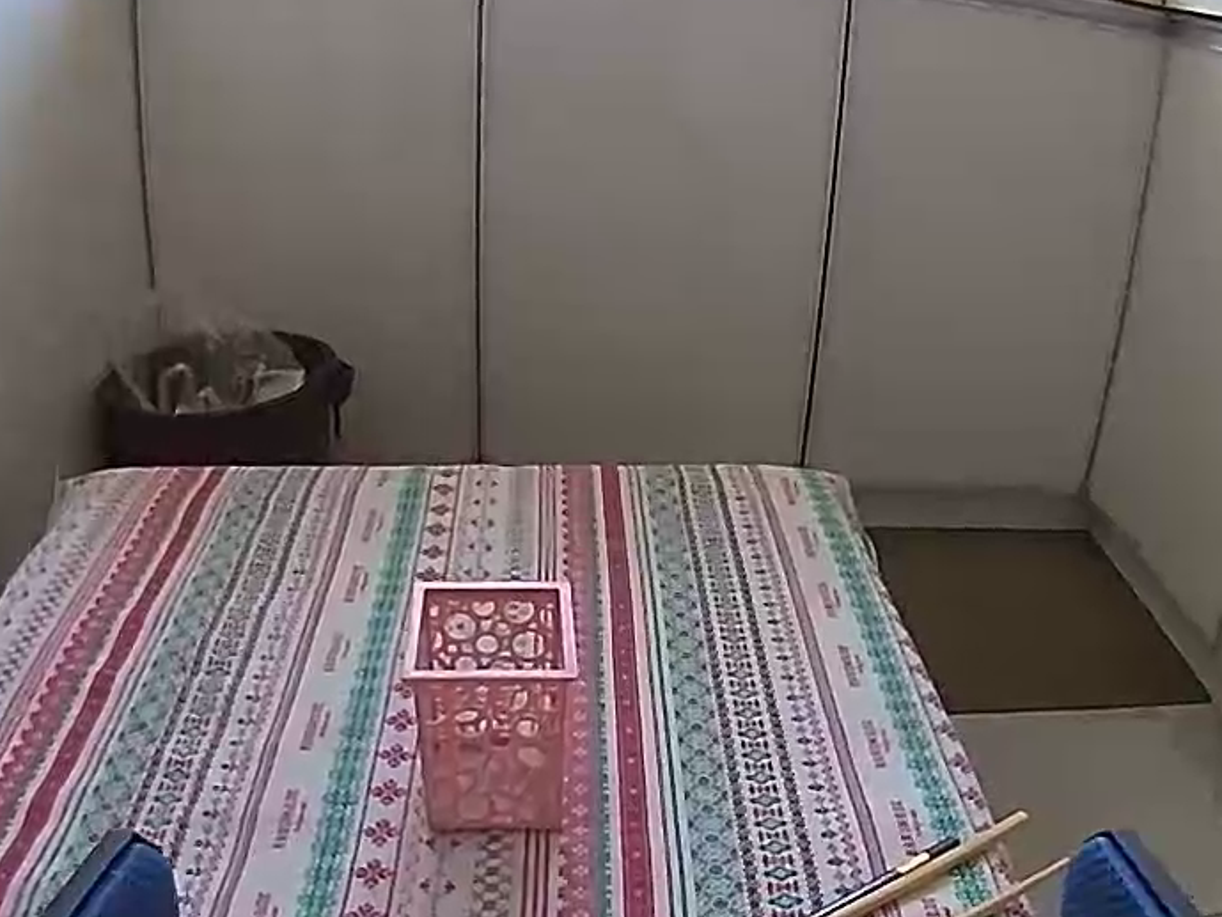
Reading the photo right to left like a line of Arabic text, do you come to the dark bin near column 295, row 426 after or before the photo's centre? After.
Seen through the front of a slide of this image, which side holds the dark bin near column 295, row 426, left or right? Left.
